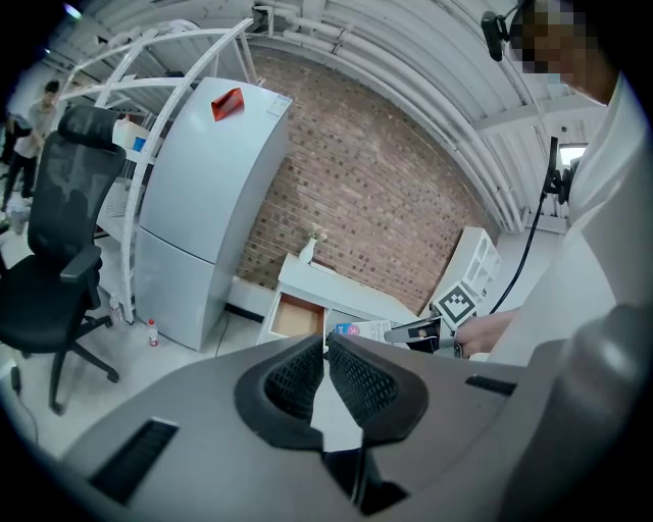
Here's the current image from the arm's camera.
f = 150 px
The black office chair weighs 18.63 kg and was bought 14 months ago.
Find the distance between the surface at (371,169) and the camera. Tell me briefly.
The surface at (371,169) sits about 1.32 metres away.

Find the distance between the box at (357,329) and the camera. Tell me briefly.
Maybe 0.34 metres.

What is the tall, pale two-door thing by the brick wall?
A refrigerator

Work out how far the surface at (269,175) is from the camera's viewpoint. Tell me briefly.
Looks like 0.97 metres.

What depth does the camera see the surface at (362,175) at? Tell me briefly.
I'd estimate 1.32 metres.

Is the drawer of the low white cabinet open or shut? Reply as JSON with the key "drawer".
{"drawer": "open"}

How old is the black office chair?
Can't tell from the photo

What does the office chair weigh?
18.63 kg

